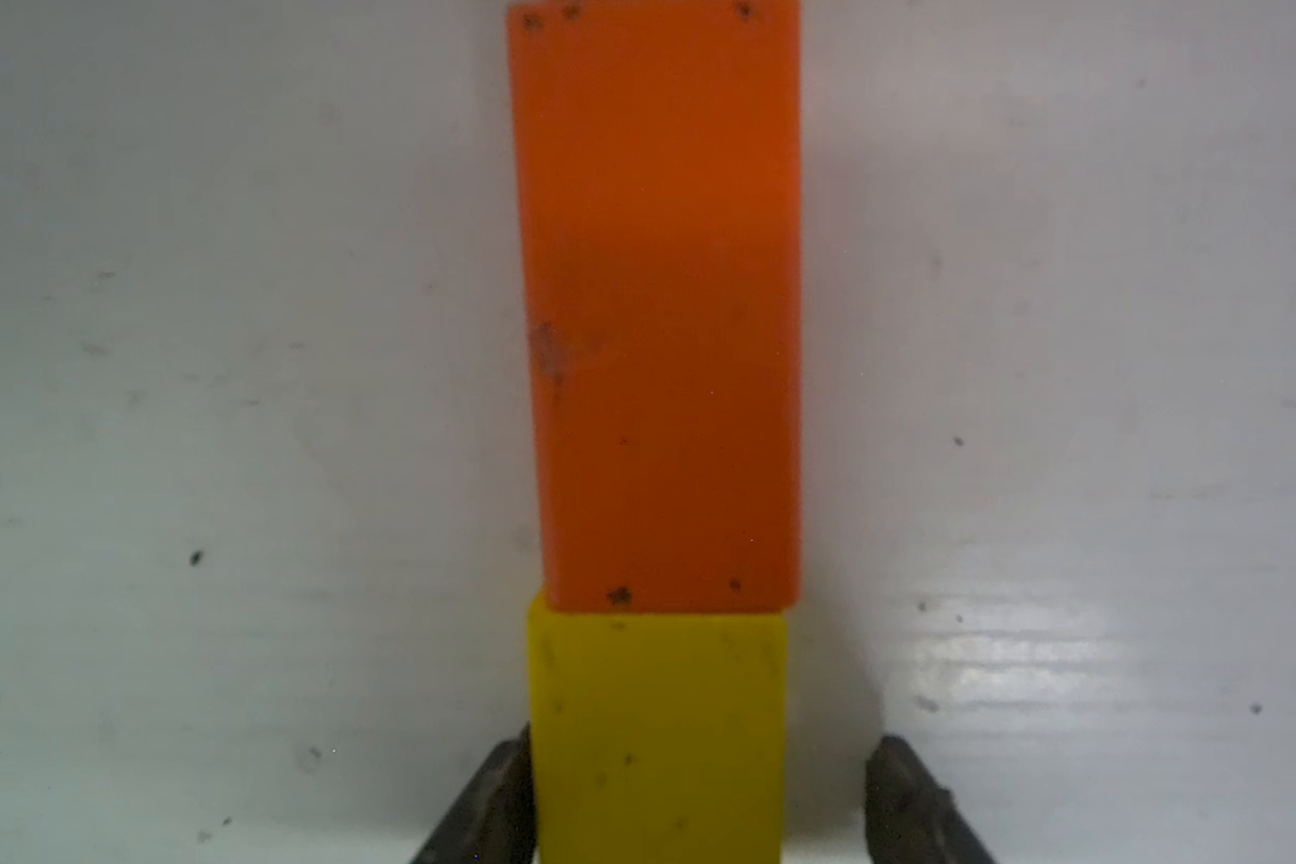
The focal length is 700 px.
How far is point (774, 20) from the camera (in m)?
0.07
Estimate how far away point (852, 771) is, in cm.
9.9
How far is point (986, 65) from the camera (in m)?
0.08
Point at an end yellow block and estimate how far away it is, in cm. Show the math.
Pixel: (659, 801)
Endpoints: (537, 803), (783, 803)
Size in pixels = 783 - 537 = 246 px
Physical size ≈ 3.0 cm
Distance = focal length · physical size / size in pixels = 700 · 3.0 / 246 = 8.5 cm
